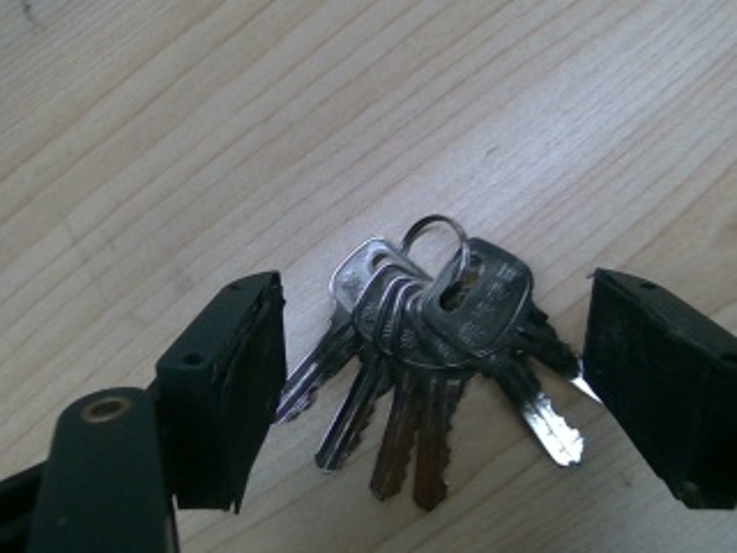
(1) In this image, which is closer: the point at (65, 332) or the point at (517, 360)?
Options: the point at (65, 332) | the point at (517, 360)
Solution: the point at (517, 360)
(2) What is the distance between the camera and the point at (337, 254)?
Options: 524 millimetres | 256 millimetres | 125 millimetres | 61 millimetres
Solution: 125 millimetres
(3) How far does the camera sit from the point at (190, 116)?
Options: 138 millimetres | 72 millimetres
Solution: 138 millimetres
